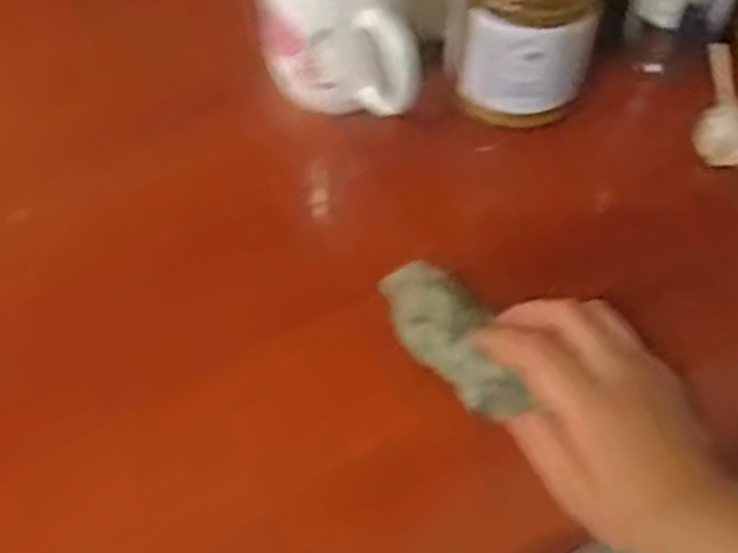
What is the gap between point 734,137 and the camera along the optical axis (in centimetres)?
52.1

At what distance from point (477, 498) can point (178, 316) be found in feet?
0.809

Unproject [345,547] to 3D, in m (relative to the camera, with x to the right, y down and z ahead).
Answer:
(-0.014, 0.180, 0.633)

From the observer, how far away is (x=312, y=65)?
1.631ft

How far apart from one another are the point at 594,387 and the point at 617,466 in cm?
3.6

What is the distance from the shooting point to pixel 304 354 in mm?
663

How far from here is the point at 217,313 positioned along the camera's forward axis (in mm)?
650

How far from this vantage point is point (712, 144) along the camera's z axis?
52.9 centimetres

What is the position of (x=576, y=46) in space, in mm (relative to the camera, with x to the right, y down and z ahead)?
(116, -128, 502)

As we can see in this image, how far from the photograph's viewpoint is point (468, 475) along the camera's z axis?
66.8 centimetres

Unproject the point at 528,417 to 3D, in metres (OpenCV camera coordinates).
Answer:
(0.072, 0.062, 0.412)

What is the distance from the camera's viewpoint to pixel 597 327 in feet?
1.386

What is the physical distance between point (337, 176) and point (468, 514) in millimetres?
261

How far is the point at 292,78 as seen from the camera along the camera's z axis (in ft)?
1.718

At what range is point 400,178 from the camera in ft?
2.214
